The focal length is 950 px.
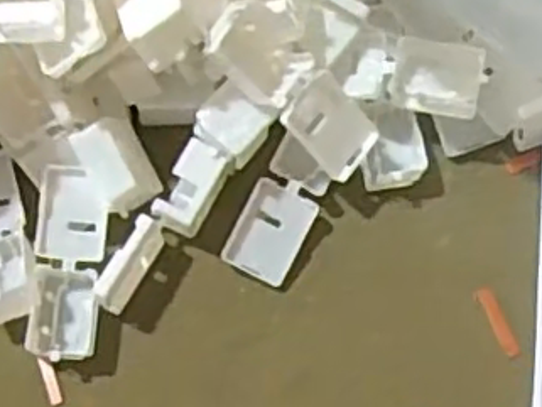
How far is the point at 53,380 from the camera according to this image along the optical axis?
0.278 meters

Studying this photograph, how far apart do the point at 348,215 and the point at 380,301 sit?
0.095ft

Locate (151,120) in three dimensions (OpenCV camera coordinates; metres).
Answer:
(-0.038, -0.026, 0.305)

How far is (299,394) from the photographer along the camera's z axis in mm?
272

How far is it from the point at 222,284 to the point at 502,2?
112mm

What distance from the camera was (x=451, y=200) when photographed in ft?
0.944

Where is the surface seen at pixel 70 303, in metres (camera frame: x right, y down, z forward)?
(-0.060, 0.030, 0.285)

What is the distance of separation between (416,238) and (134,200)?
85mm

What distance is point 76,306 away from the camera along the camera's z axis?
0.285m

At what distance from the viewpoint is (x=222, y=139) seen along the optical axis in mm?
270

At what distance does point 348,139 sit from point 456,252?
4.7cm

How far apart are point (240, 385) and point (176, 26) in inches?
4.04

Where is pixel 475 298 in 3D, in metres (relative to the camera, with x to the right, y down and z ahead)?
(0.060, 0.028, 0.275)

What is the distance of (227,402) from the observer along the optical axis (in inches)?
10.80

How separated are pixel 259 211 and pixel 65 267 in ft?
0.194

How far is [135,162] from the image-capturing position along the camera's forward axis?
28.5 cm

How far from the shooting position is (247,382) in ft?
0.903

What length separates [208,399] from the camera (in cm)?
27.5
